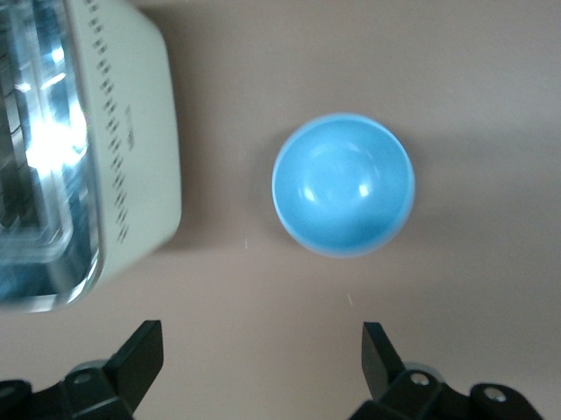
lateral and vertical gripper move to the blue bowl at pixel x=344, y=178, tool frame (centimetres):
7 to the right, 8 up
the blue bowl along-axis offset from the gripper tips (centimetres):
21
